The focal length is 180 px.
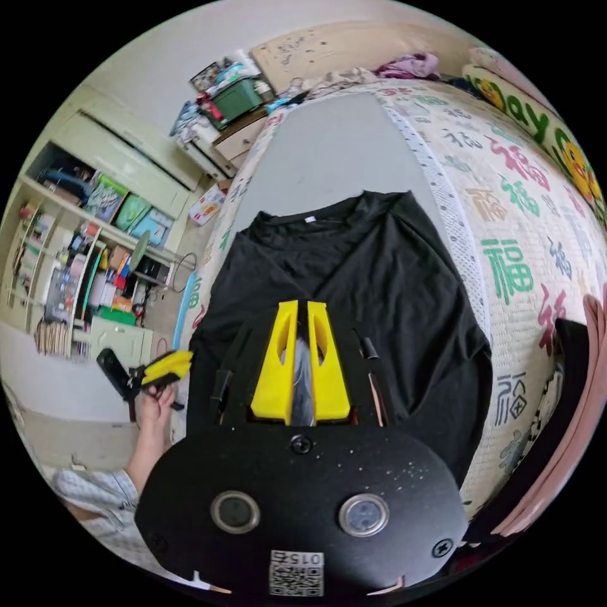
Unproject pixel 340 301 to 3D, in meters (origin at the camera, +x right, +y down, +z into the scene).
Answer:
(0.053, -0.007, 0.237)

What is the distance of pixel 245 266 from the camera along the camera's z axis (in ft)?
1.063

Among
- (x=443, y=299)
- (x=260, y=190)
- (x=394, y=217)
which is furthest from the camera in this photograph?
(x=260, y=190)

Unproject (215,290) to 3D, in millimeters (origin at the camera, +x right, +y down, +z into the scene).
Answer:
(-177, -32, 342)

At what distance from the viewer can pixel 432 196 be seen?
22.1 cm

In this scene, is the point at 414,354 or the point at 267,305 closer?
the point at 414,354

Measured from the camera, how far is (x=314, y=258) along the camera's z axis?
27.0cm

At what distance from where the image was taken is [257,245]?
328 millimetres

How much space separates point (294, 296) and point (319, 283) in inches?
1.69

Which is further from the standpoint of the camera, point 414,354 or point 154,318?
point 154,318

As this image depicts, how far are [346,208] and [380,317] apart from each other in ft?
0.621

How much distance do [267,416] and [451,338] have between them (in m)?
0.217

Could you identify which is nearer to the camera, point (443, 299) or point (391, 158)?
point (443, 299)

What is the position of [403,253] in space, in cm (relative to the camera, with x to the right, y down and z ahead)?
(13.9, -7.2, 21.5)

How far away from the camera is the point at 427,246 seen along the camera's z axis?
0.199 meters

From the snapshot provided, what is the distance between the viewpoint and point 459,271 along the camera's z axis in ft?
0.604

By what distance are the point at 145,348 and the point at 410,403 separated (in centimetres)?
213.2

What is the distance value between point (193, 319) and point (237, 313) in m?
0.178

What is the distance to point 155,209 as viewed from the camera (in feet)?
4.487

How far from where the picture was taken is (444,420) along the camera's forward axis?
142 mm

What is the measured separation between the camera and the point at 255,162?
51.6cm

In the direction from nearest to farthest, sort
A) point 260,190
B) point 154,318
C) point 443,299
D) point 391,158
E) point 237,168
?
point 443,299
point 391,158
point 260,190
point 237,168
point 154,318

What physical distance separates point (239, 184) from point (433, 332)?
2.222ft
